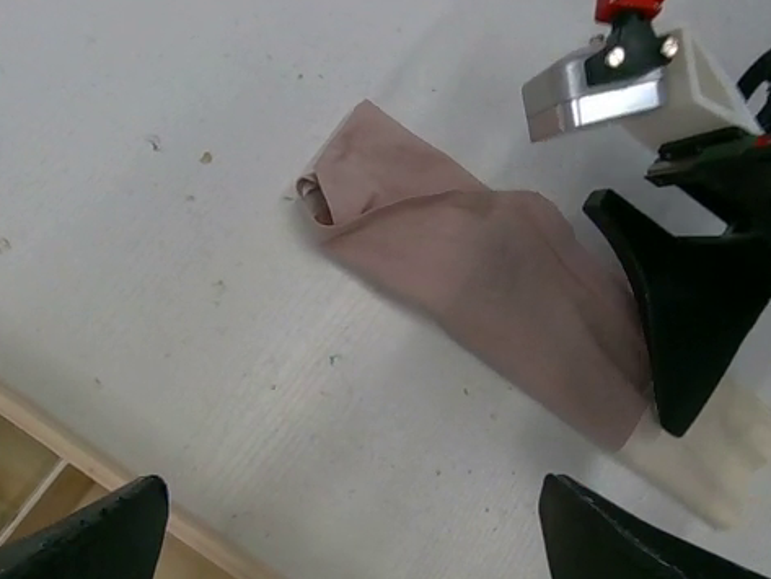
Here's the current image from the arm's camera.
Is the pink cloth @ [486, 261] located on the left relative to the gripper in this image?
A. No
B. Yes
A. No
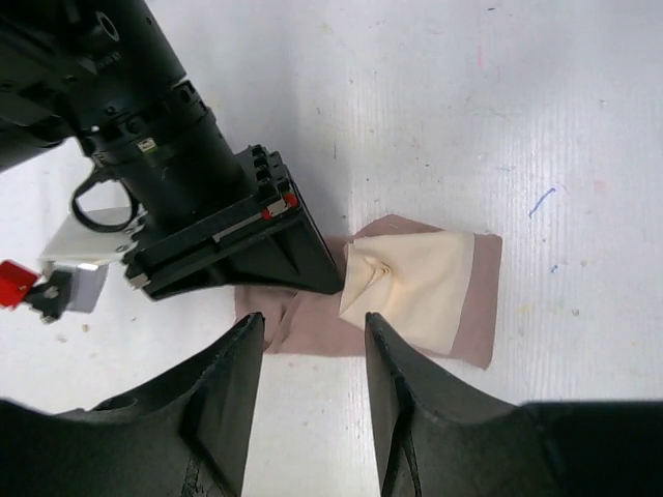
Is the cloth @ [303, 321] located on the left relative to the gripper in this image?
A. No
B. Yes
B. Yes
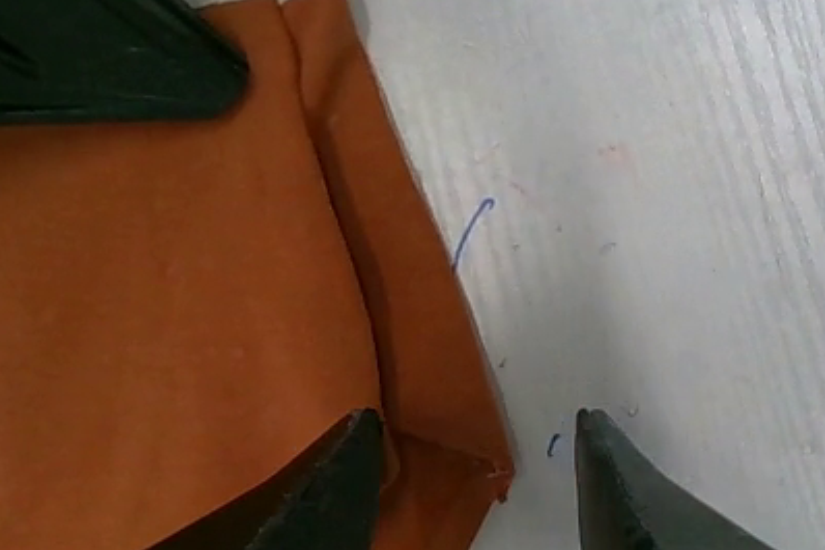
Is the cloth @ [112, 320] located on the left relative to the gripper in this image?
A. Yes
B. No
A. Yes
